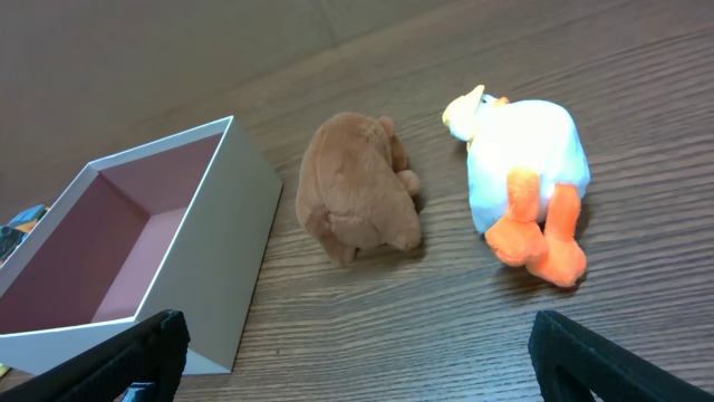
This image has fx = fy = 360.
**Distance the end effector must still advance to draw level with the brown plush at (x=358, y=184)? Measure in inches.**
Roughly 5.7in.

